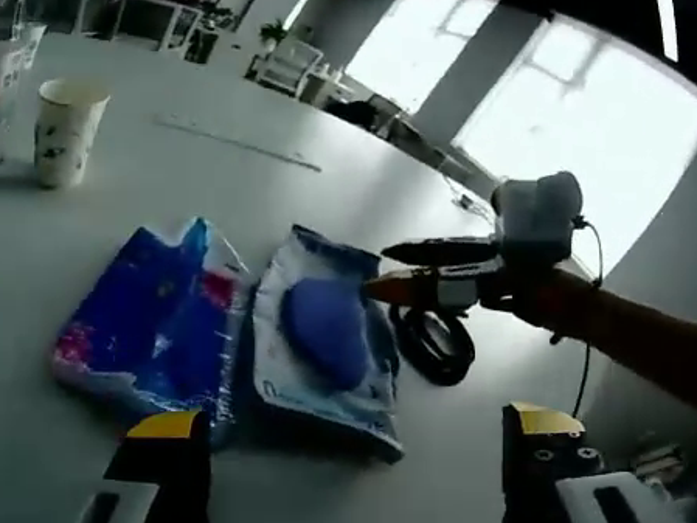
> What's nearer the camera in this picture, the spot at column 247, row 188 or the spot at column 238, row 300?
the spot at column 238, row 300
> What's the distance to the spot at column 241, row 241 from the camera position?
28.6 centimeters
> Distance of the spot at column 325, row 79 from the lens?
295.5 centimeters
